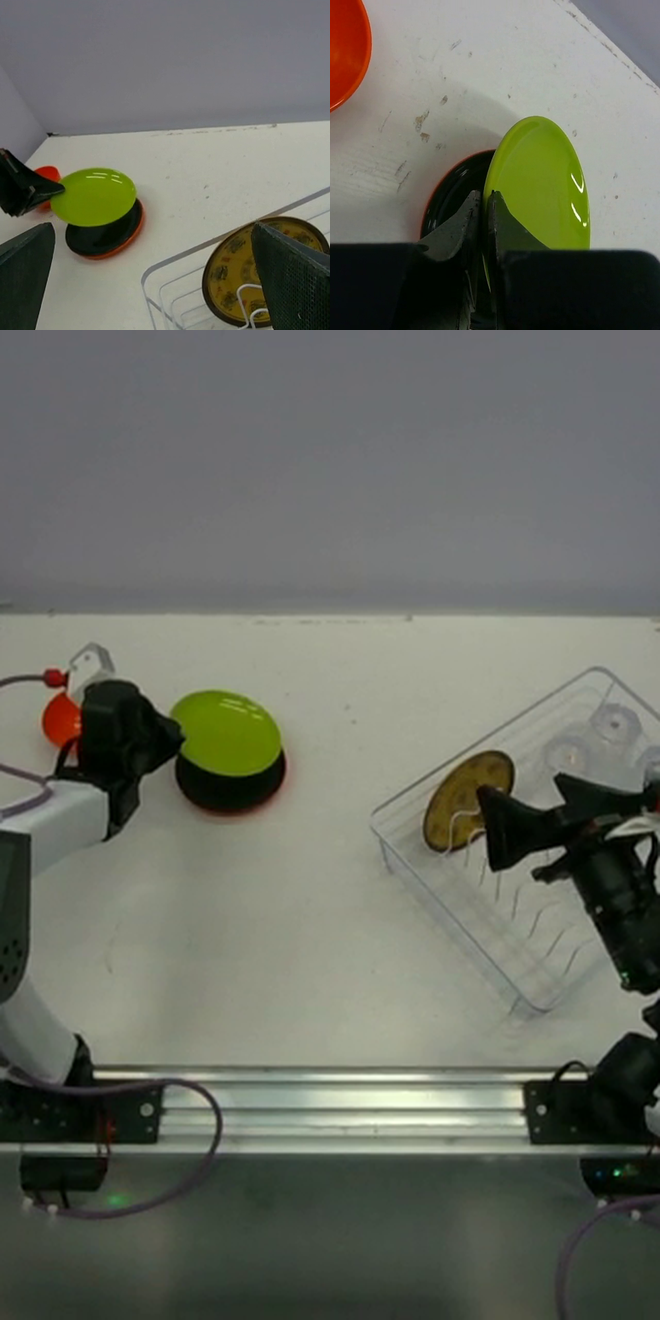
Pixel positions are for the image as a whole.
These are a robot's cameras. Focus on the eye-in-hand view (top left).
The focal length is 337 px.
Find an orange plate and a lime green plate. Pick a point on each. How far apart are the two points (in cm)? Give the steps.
Orange plate: pixel (133, 228), depth ≈ 57.6 cm
Lime green plate: pixel (93, 195), depth ≈ 61.3 cm
Gap in the image plane ≈ 9.3 cm
Depth gap = 61.3 - 57.6 = 3.7 cm
Straight-line distance = sqrt(gap in the image plane^2 + depth gap^2) = sqrt(9.3^2 + 3.7^2) = 10.0 cm
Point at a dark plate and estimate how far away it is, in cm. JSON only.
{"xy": [96, 235], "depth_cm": 59.4}
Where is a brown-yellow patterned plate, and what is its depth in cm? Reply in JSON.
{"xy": [236, 268], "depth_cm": 37.8}
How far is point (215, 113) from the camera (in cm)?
75.0
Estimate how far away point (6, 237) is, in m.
0.721
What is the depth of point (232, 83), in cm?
67.9
